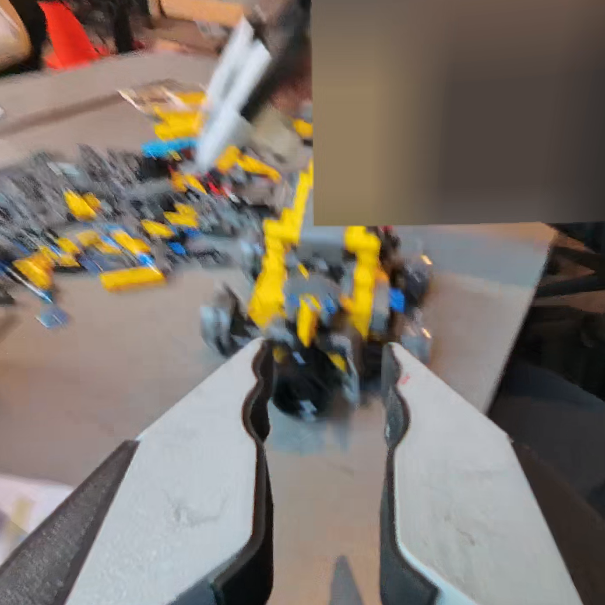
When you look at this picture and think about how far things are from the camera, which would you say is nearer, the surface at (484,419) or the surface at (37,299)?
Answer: surface at (484,419)
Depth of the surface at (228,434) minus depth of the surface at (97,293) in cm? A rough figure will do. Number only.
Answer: -25
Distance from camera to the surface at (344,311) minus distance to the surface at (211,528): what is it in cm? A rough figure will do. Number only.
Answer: 17
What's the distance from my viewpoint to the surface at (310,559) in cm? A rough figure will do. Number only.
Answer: 18
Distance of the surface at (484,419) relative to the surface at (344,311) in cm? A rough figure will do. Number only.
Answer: 15
